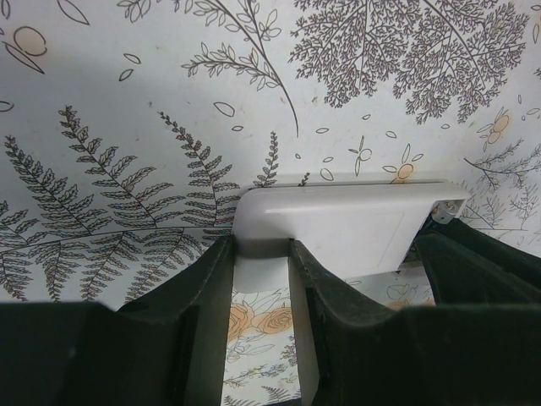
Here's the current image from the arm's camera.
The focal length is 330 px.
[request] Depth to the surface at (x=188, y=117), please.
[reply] roughly 0.117 m
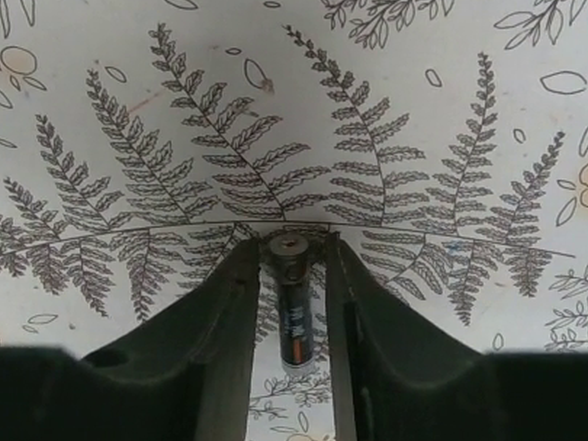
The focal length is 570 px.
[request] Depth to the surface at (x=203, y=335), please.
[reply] roughly 0.086 m
